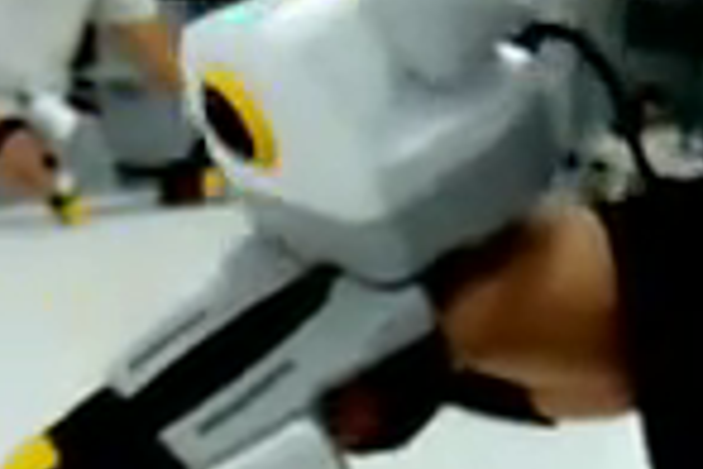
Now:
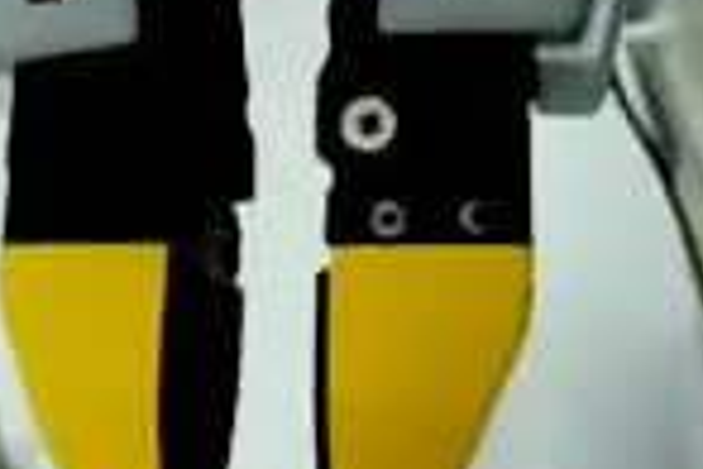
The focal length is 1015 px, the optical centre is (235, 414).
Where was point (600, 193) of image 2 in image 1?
out of view
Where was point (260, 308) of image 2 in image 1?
out of view
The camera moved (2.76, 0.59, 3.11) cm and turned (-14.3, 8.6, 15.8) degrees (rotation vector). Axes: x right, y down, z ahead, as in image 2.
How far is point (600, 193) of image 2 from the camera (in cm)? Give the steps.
Match in image 1: out of view, so can't triangulate
Depth ≈ 44.9 cm
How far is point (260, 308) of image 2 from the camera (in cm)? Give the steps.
Match in image 1: out of view, so can't triangulate
Depth ≈ 39.7 cm
